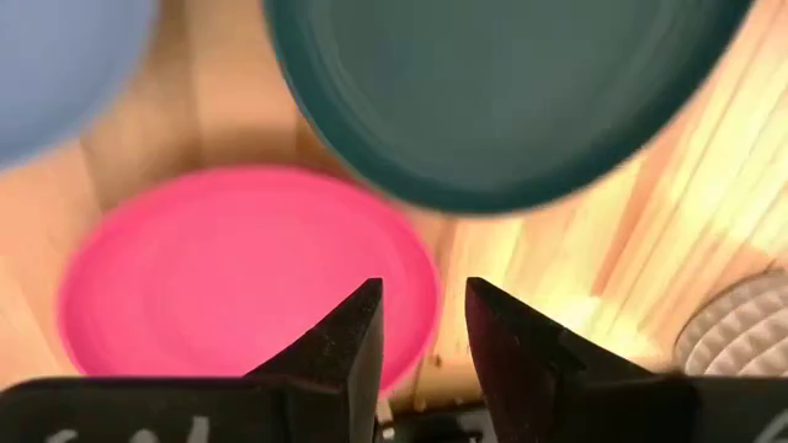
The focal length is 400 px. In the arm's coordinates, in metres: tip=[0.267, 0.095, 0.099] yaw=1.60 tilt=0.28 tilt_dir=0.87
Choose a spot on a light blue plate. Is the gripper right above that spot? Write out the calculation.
Light blue plate: pixel (72, 41)
Going straight down, the gripper lands at: (378, 175)
Error right in the image ≈ -0.107 m
Error up in the image ≈ 0.055 m
Image right, in the arm's axes = (cos(yaw), sin(yaw)) = (cos(1.60), sin(1.60)) = (-0.029, 1.000)
Image up, in the arm's axes = (-sin(yaw), cos(yaw)) = (-1.000, -0.029)
Move = error right × image right + error up × image up = -0.107 × (-0.029, 1.000) + 0.055 × (-1.000, -0.029) = (-0.052, -0.109) m
New position = tip + move = (0.267, 0.095) + (-0.052, -0.109) = (0.215, -0.014) m
Distance to move = √((-0.052)² + (-0.109)²) = 0.121 m
Lined up (within 0.02 m)? 0.121 ≥ 0.02, so no
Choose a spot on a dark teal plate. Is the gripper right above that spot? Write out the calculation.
Dark teal plate: pixel (483, 100)
Going straight down, the gripper lands at: (378, 175)
Error right in the image ≈ 0.055 m
Error up in the image ≈ 0.025 m
Image right, in the arm's axes = (cos(yaw), sin(yaw)) = (cos(1.60), sin(1.60)) = (-0.029, 1.000)
Image up, in the arm's axes = (-sin(yaw), cos(yaw)) = (-1.000, -0.029)
Move = error right × image right + error up × image up = 0.055 × (-0.029, 1.000) + 0.025 × (-1.000, -0.029) = (-0.027, 0.054) m
New position = tip + move = (0.267, 0.095) + (-0.027, 0.054) = (0.240, 0.149) m
Distance to move = √((-0.027)² + 0.054²) = 0.060 m
Lined up (within 0.02 m)? 0.060 ≥ 0.02, so no
